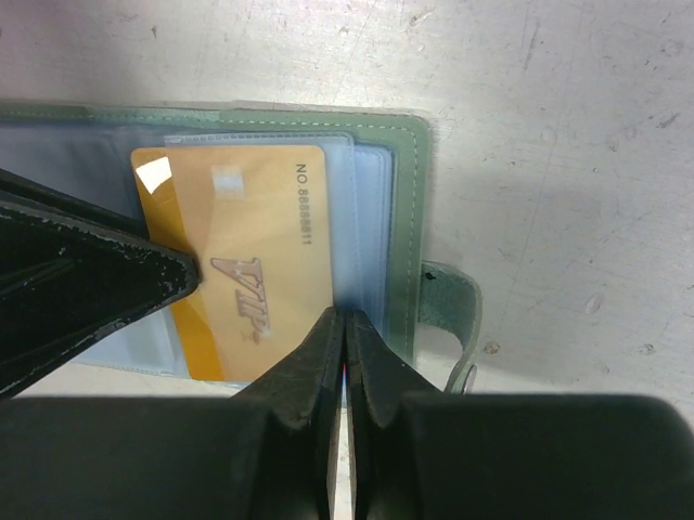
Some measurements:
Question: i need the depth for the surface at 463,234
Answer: around 0.132 m

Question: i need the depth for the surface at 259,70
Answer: around 0.127 m

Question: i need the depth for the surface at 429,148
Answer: around 0.124 m

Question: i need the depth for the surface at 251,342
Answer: around 0.160 m

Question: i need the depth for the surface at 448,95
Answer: around 0.117 m

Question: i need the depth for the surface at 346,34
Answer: around 0.117 m

